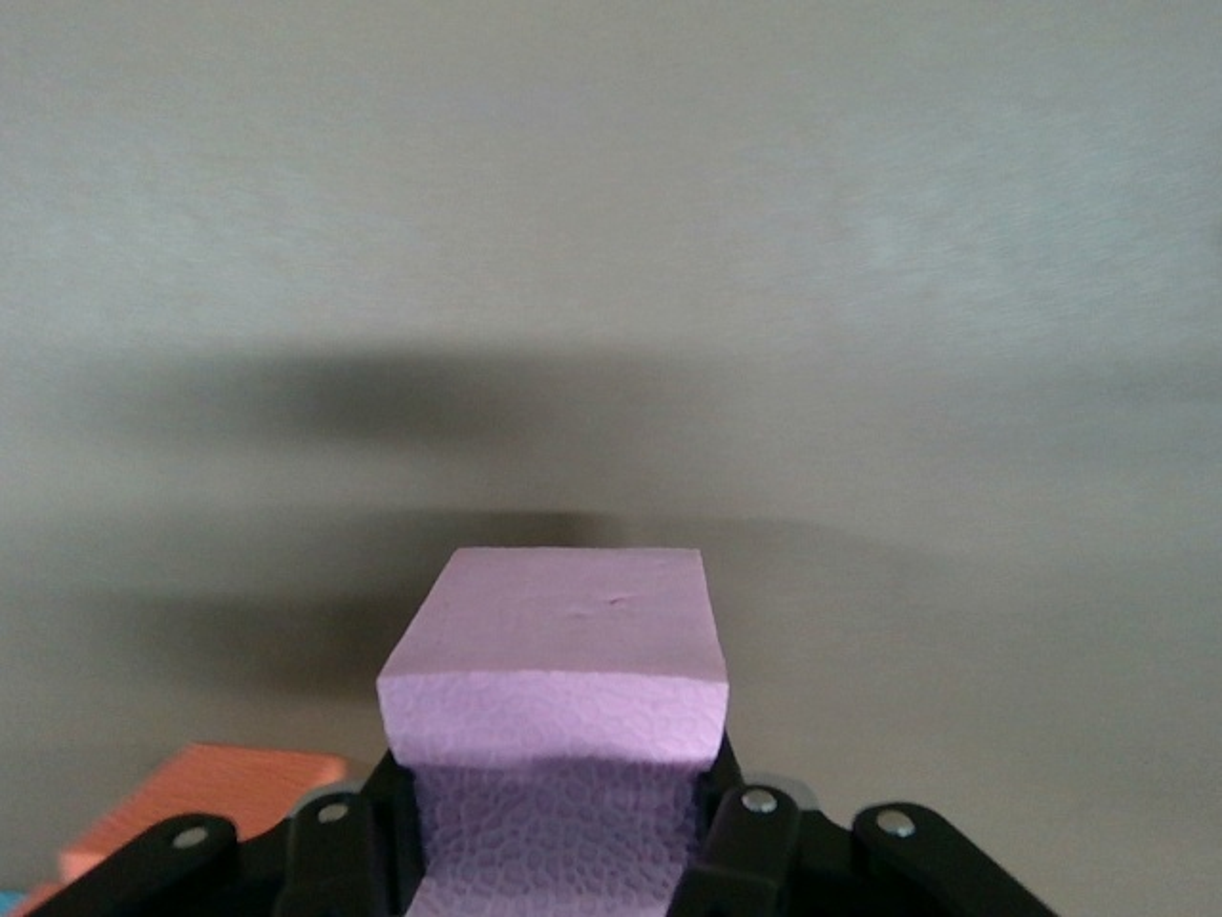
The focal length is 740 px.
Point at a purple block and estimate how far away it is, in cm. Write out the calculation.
Position in the image: (554, 692)
Edges: (388, 732), (720, 732)
Size in pixels = 720 - 388 = 332 px
Actual size ≈ 5.7 cm
Distance from the camera = focal length · actual size / size in pixels = 740 · 5.7 / 332 = 12.7 cm
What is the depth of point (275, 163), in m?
0.233
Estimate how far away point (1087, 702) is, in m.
0.239
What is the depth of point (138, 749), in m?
0.275
